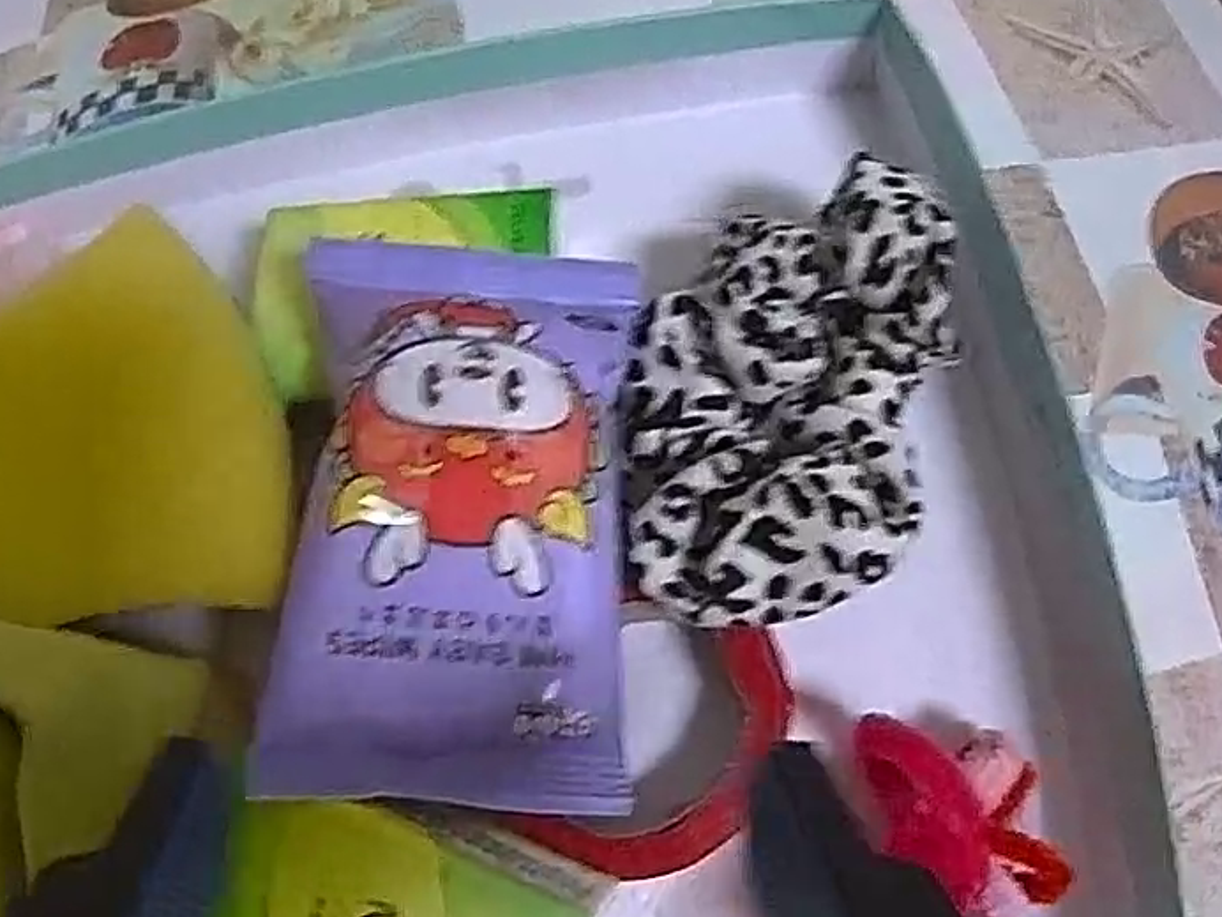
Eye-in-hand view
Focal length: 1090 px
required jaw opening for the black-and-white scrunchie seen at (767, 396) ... 0.053 meters
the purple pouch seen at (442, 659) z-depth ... 0.174 meters
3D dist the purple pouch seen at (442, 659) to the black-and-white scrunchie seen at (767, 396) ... 0.076 meters
